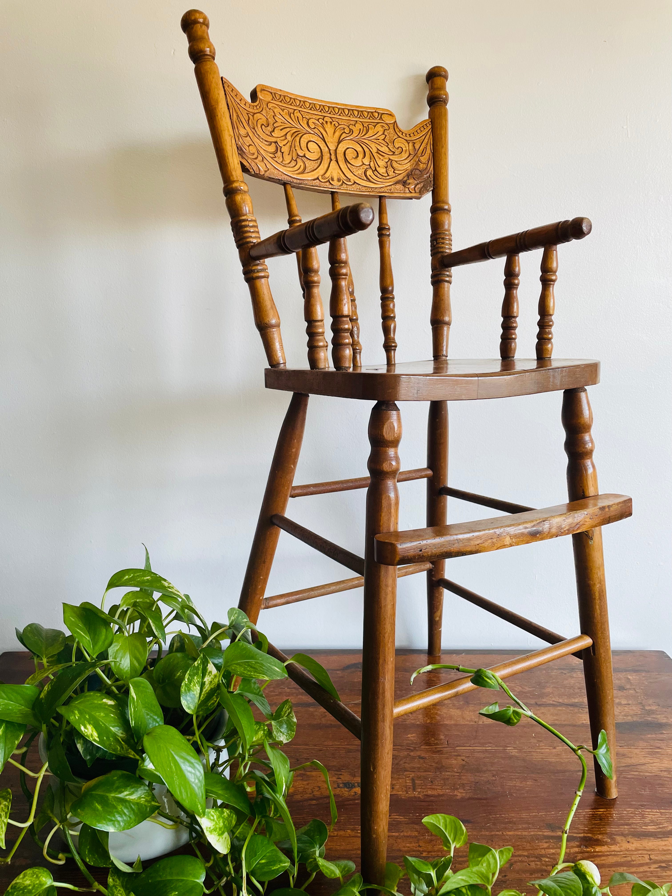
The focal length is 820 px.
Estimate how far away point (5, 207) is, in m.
1.277
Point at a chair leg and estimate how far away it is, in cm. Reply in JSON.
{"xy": [379, 641], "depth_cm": 86.4}
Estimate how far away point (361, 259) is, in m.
1.305
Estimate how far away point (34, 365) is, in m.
1.318
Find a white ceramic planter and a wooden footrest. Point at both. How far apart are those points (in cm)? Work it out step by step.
White ceramic planter: at (143, 831), depth ≈ 88.6 cm
Wooden footrest: at (499, 530), depth ≈ 85.5 cm
Difference in the image plane ≈ 49.9 cm
Depth difference = 88.6 - 85.5 = 3.1 cm
Straight-line distance = √(difference in the image plane² + depth difference²) = √(49.9² + 3.1²) = 50.0 cm
